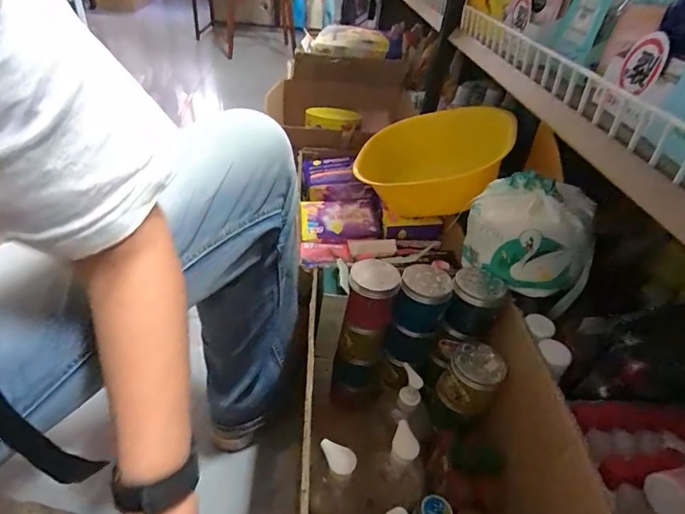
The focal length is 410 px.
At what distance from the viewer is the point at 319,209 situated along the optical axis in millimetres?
790

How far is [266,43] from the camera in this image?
2.254 meters

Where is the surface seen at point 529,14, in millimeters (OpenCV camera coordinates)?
(278, -361, 624)

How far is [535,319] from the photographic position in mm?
546

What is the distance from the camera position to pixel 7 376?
1.074 feet

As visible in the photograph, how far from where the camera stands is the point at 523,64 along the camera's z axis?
0.618 metres

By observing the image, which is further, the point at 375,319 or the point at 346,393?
the point at 346,393

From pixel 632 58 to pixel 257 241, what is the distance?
44.0 cm

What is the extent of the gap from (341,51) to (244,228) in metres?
0.833

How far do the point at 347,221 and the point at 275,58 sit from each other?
184.4cm

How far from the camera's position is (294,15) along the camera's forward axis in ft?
8.256

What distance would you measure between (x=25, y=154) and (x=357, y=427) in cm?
56.6

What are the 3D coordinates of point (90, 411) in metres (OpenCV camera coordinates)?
(-0.353, 0.217, 0.556)

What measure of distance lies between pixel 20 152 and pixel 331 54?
1.019 metres

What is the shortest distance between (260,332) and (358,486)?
10.76 inches

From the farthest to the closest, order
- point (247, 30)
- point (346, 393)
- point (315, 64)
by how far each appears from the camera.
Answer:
point (247, 30) → point (315, 64) → point (346, 393)

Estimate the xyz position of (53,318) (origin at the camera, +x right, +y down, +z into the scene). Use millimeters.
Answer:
(-254, 54, 349)

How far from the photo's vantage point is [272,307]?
0.513 m

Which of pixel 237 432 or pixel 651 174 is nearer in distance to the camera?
pixel 651 174

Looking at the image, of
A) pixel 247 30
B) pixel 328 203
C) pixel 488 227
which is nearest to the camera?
pixel 488 227

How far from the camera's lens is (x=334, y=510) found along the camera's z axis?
1.821 ft

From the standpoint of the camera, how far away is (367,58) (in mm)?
1055

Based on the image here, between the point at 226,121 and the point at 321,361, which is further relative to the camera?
the point at 321,361
